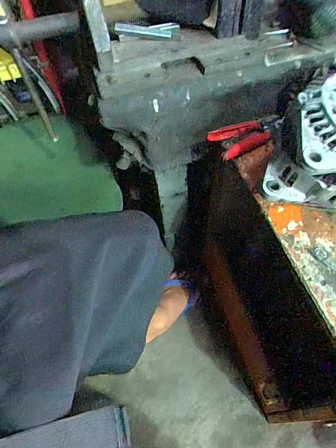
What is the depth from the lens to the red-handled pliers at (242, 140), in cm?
50.1
